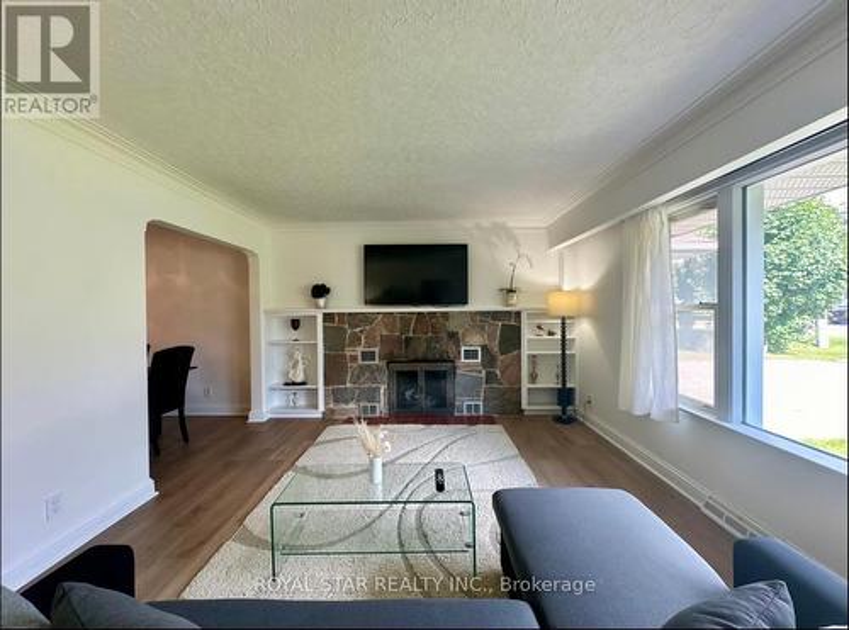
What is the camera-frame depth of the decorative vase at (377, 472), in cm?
199.4
